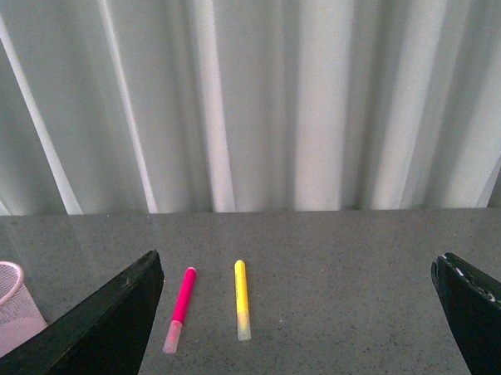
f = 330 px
The left-right offset of the pink pen at x=180, y=307 with respect to the end effector is 122 millimetres to the left.
In the wrist camera image, pointing straight at the pink pen at x=180, y=307 requires the gripper to move down.
The forward offset of the pink pen at x=180, y=307 from the gripper's fingertips along the gripper's pointing direction is 222 millimetres.
